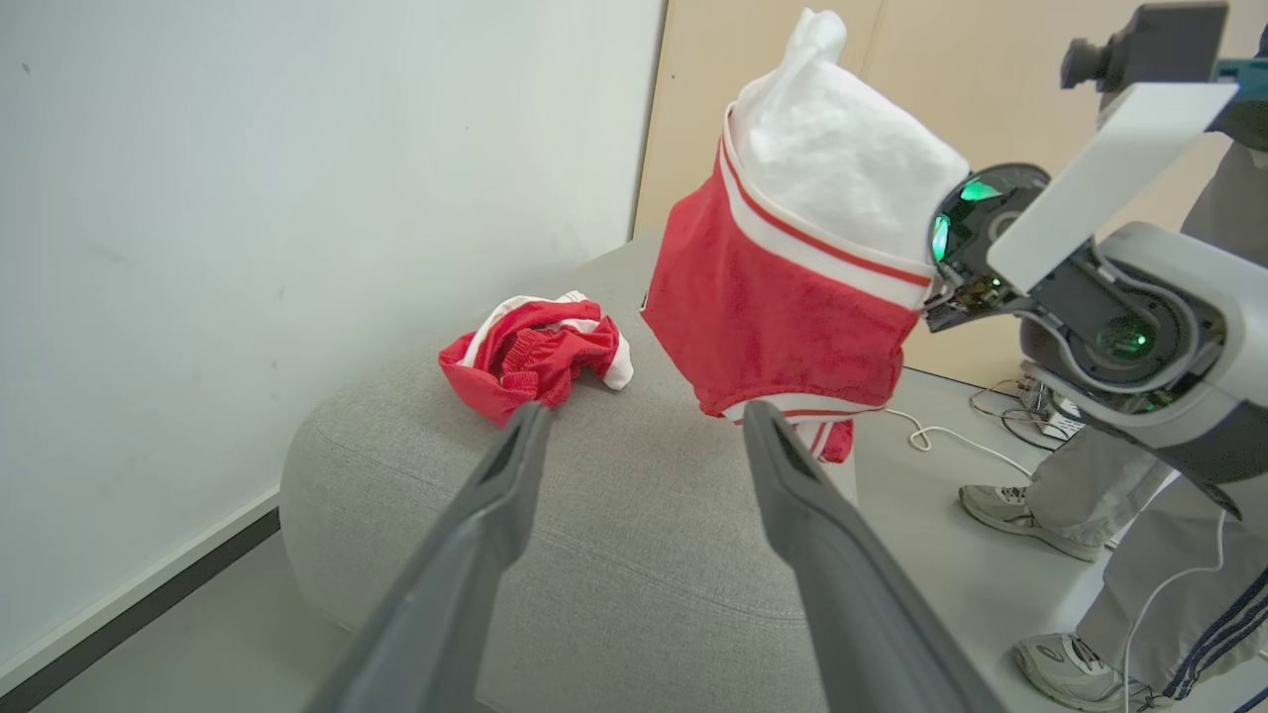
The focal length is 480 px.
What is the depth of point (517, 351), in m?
0.460
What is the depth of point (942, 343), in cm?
153.5
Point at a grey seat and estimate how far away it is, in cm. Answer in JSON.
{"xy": [613, 555], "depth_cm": 37.9}
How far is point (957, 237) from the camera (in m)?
0.182
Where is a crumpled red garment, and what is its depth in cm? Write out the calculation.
Location: (535, 357)
Opposite edges: (448, 380), (618, 327)
Apparent size = √((618 - 448)² + (380 - 327)²) = 178 px
Actual size ≈ 17.3 cm
Depth = focal length · actual size / apparent size = 480 · 17.3 / 178 = 46.7 cm
